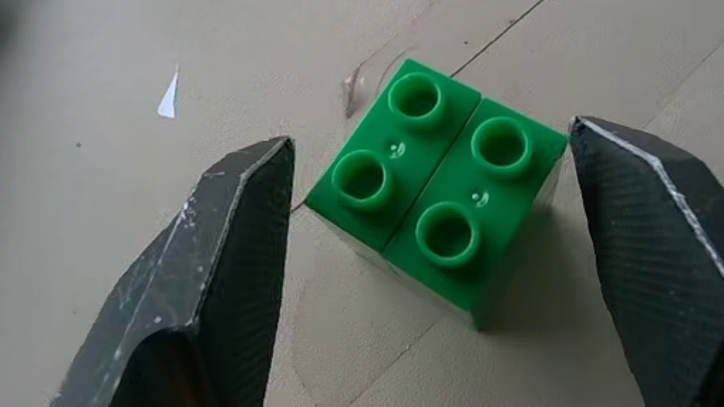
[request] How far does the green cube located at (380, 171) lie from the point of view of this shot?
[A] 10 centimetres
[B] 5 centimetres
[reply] A
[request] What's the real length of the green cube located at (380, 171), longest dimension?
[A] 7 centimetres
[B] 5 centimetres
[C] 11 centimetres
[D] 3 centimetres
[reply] D
